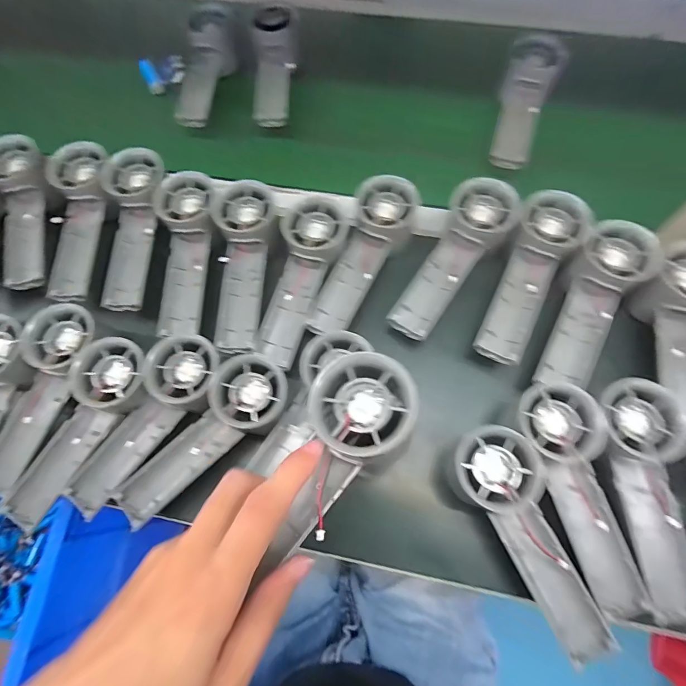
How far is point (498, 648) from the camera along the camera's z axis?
104.4 cm

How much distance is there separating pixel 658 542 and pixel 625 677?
953mm

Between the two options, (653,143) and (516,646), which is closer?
(653,143)

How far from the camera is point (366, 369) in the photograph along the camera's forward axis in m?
0.227

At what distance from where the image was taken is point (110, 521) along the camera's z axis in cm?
30.1

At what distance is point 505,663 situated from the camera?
1.029 m

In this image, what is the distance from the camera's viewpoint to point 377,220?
1.167 ft

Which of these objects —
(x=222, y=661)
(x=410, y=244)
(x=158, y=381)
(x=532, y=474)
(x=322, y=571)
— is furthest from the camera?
(x=322, y=571)

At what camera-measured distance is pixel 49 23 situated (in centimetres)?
66.7

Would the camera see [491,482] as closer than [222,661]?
No

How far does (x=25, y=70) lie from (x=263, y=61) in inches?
18.30

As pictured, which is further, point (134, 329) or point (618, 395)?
point (134, 329)

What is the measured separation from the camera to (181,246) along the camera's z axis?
381 millimetres

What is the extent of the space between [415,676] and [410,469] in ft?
0.675

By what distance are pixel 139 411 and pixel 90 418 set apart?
0.044 metres

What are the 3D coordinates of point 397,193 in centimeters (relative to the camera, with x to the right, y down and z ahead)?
(5.1, -14.0, 36.6)

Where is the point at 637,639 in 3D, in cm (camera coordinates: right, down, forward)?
(67.8, 68.5, 90.0)

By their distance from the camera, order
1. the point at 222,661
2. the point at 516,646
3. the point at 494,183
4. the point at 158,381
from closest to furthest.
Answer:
the point at 222,661 → the point at 158,381 → the point at 494,183 → the point at 516,646

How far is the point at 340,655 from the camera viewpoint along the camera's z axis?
37.8cm

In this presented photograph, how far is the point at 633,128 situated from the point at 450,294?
315 millimetres

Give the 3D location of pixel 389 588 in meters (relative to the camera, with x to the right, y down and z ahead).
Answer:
(0.047, 0.252, 0.400)

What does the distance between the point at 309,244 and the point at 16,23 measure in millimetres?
678

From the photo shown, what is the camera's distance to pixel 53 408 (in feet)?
1.066
